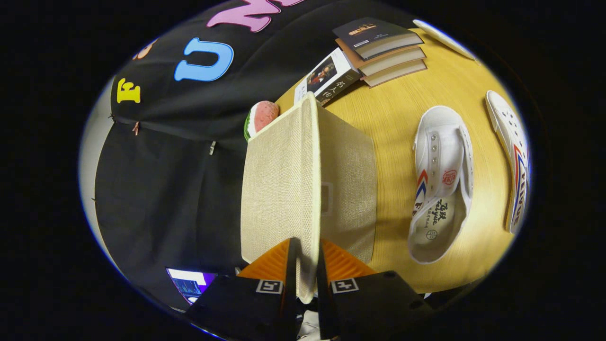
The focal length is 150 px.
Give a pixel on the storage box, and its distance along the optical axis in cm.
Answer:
(350, 189), 18.8 cm

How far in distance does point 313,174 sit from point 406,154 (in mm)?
203

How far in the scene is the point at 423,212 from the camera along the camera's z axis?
14.0cm

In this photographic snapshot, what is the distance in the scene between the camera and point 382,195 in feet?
0.847

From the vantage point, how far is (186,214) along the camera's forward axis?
765 mm

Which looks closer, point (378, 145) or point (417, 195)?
point (417, 195)

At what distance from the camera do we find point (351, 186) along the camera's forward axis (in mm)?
190

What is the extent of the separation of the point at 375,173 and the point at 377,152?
52 millimetres

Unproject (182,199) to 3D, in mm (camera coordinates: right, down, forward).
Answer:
(-829, 174, 766)

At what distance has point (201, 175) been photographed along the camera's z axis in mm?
886

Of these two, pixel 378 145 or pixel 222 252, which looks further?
pixel 222 252

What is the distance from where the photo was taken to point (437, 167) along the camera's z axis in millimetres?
141

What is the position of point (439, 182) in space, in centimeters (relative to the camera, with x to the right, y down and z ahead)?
(15.2, 0.7, 13.1)

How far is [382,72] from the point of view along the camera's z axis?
22.8 centimetres

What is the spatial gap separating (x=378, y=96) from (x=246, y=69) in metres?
0.639

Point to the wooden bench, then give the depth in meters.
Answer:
(393,113), 0.254 meters

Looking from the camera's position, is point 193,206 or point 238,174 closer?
point 193,206

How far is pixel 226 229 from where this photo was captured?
0.911 meters

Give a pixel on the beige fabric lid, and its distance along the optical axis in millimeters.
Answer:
[279,184], 181 millimeters

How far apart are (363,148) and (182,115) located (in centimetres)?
106.8
